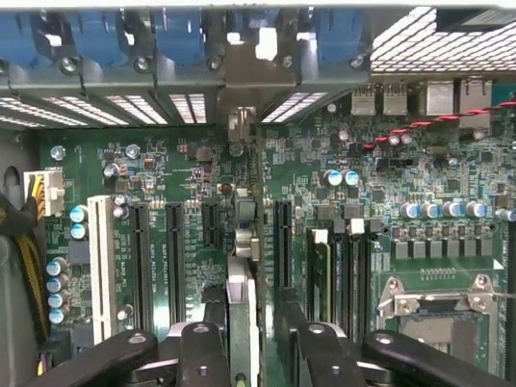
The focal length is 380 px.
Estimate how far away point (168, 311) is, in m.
0.220
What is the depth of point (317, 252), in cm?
20.6
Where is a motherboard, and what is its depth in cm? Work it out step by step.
Pixel: (384, 217)
Opposite edges: (50, 277), (508, 226)
Span in pixels = √((508 - 50)² + (277 - 226)²) = 461 px
Real span ≈ 27.3 cm
Depth = focal length · real span / span in pixels = 380 · 27.3 / 461 = 22.5 cm
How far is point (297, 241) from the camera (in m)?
0.222
